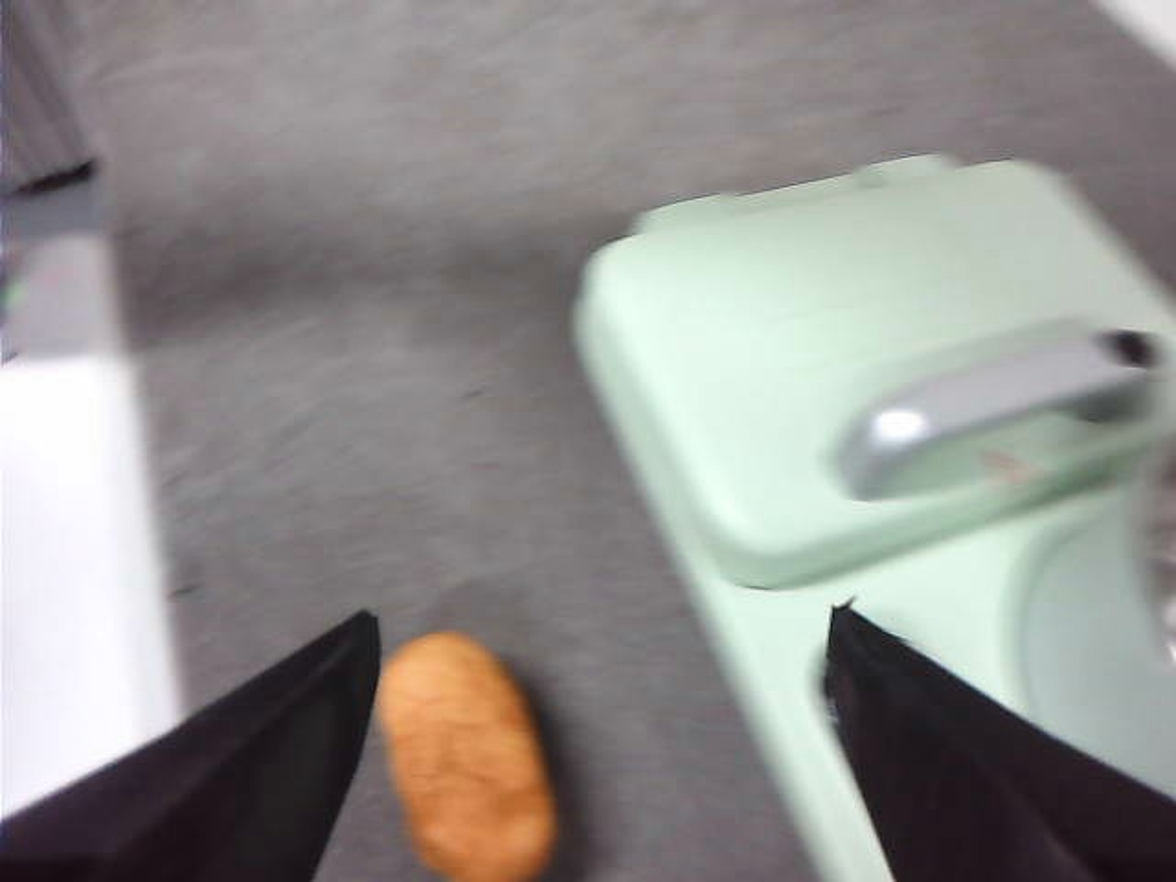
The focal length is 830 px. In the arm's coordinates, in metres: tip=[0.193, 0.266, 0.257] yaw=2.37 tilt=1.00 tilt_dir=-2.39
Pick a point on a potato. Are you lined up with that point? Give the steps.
Potato: at (467, 767)
Where the gripper would land, going straight down: (555, 881)
Error right in the picture ≈ -0.033 m
Error up in the picture ≈ 0.031 m
Picture right, in the arm's axes = (cos(yaw), sin(yaw)) = (cos(2.37), sin(2.37)) = (-0.717, 0.697)
Picture up, in the arm's axes = (-sin(yaw), cos(yaw)) = (-0.697, -0.717)
Move = error right * picture right + error up * picture up = -0.033 * (-0.717, 0.697) + 0.031 * (-0.697, -0.717) = (0.002, -0.045) m
Goal = tip + move = (0.193, 0.266) + (0.002, -0.045) = (0.195, 0.221) m
Distance to move = sqrt(0.002^2 + (-0.045)^2) = 0.045 m
Lined up (within 0.02 m)? 0.045 >= 0.02, so no
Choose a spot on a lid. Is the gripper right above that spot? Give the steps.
Lid: at (761, 322)
Where the gripper would land, going straight down: (555, 881)
Error right in the picture ≈ 0.074 m
Error up in the picture ≈ 0.192 m
Picture right, in the arm's axes = (cos(yaw), sin(yaw)) = (cos(2.37), sin(2.37)) = (-0.717, 0.697)
Picture up, in the arm's axes = (-sin(yaw), cos(yaw)) = (-0.697, -0.717)
Move = error right * picture right + error up * picture up = 0.074 * (-0.717, 0.697) + 0.192 * (-0.697, -0.717) = (-0.187, -0.086) m
Goal = tip + move = (0.193, 0.266) + (-0.187, -0.086) = (0.006, 0.180) m
Distance to move = sqrt((-0.187)^2 + (-0.086)^2) = 0.206 m
Lined up (within 0.02 m)? 0.206 >= 0.02, so no
